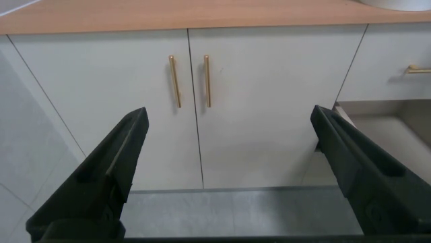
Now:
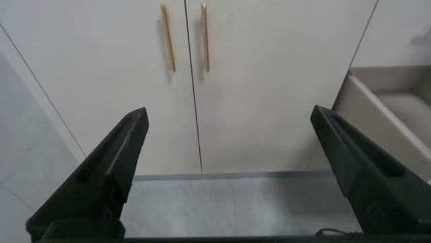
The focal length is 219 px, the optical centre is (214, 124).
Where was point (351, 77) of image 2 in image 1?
[337, 107]
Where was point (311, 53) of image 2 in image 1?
[301, 90]
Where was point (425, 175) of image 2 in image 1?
hidden
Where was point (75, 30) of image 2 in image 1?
[93, 74]
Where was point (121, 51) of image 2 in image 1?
[133, 90]
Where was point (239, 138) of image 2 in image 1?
[237, 158]
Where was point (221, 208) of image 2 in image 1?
[221, 220]
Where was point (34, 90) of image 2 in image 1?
[55, 121]
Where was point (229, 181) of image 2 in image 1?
[228, 194]
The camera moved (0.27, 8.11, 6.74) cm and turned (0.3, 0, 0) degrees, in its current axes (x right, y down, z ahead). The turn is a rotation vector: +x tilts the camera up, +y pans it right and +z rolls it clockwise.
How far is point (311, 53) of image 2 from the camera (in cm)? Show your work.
Same point in image 1: (301, 90)
Lens distortion: small
Without the rotation = (301, 90) rotated by (-0.3, 0, 0) degrees = (301, 91)
Shift in y = 91 − 53 = 38 px
Pixels from centre = 91 − 124 = -33 px
Depth = (focal length × move down − pixels from centre × move ahead) ÷ shift = (219 × 8.11 − (-33) × 6.74) ÷ 38 = (1776.09 − (-222.42)) ÷ 38 = 1998.51 ÷ 38 = 52.6 cm
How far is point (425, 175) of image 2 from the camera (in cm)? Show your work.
Same point in image 1: hidden, so can't triangulate
Estimated depth ≈ 38.3 cm
